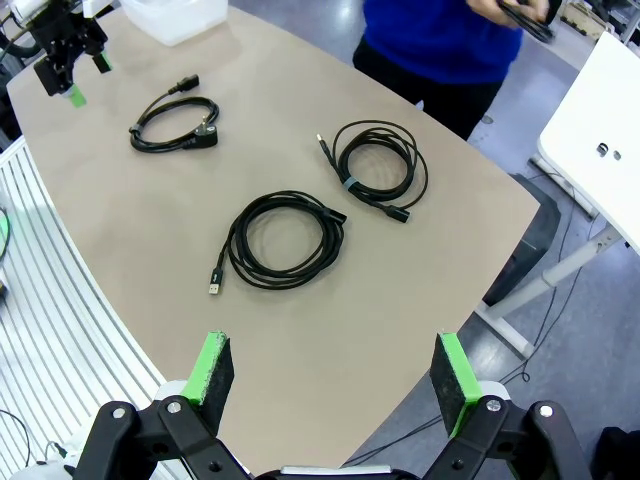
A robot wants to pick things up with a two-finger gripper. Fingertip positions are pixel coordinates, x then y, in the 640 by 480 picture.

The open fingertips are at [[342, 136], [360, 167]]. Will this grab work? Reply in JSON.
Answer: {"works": true}

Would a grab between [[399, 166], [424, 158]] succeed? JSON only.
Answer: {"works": true}

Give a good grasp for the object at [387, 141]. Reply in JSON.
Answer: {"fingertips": [[324, 180], [359, 172]]}

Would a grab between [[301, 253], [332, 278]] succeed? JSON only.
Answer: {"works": true}

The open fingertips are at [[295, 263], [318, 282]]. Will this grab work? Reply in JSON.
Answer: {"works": true}

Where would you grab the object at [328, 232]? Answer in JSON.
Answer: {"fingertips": [[216, 248], [256, 244]]}

